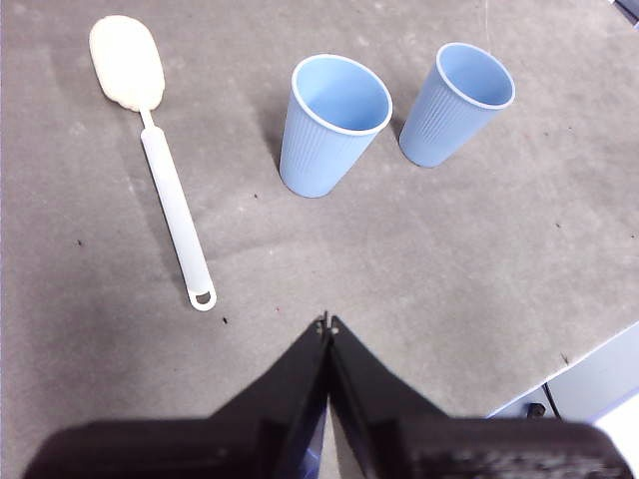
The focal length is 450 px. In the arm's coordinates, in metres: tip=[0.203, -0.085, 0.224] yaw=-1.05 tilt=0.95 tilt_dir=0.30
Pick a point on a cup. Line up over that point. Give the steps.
Cup: pixel (340, 105)
Where the gripper would land: (236, 443)
Gap right in the picture ≈ 0.056 m
Gap up in the picture ≈ 0.269 m
Picture right, in the arm's axes = (cos(yaw), sin(yaw)) = (cos(-1.05), sin(-1.05)) = (0.498, -0.867)
Picture up, in the arm's axes = (-sin(yaw), cos(yaw)) = (0.867, 0.498)
Move = gap right * picture right + gap up * picture up = 0.056 * (0.498, -0.867) + 0.269 * (0.867, 0.498) = (0.261, 0.085) m
New position = tip + move = (0.203, -0.085) + (0.261, 0.085) = (0.464, 0.000) m
Length of the move = sqrt(0.261^2 + 0.085^2) = 0.274 m
Lined up to begin with (within 0.02 m)? 0.274 >= 0.02, so no
